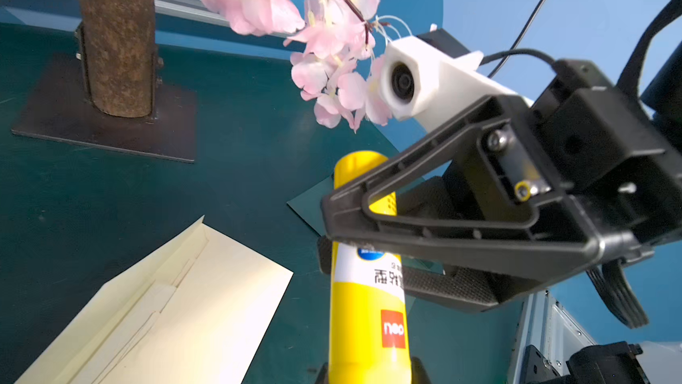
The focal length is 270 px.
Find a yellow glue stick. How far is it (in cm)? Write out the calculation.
Pixel: (369, 359)
Edges: (329, 338), (407, 336)
Apparent size = √((407 − 329)² + (338 − 336)²) = 78 px
Actual size ≈ 2.5 cm
Depth = focal length × actual size / apparent size = 270 × 2.5 / 78 = 8.7 cm
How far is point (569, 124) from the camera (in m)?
0.097
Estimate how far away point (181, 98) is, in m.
0.367
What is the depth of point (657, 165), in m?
0.085
